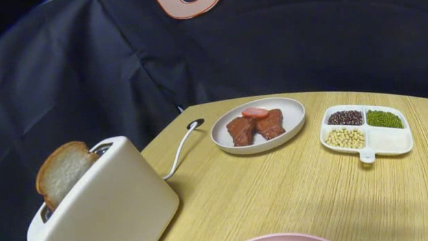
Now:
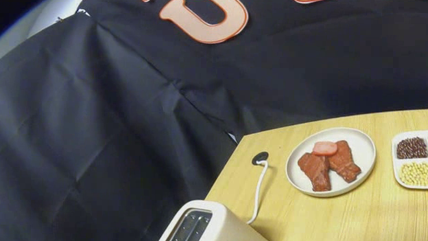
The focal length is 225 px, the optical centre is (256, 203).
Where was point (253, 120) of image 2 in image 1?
[205, 96]
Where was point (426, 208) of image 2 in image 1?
[351, 171]
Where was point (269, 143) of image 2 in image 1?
[209, 112]
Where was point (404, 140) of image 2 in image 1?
[339, 111]
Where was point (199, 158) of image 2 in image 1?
[142, 125]
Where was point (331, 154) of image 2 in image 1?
[260, 117]
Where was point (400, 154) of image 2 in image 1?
[331, 122]
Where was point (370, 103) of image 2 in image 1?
[319, 85]
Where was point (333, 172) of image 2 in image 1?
[257, 134]
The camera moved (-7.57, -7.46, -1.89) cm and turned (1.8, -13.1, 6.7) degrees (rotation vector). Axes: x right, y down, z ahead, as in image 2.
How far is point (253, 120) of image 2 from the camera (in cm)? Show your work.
Match in image 1: (205, 96)
Lens distortion: too large to triangulate
Depth by eye: about 95.1 cm
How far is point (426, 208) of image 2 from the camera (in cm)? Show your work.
Match in image 1: (351, 171)
Lens distortion: too large to triangulate
Depth by eye: about 29.2 cm
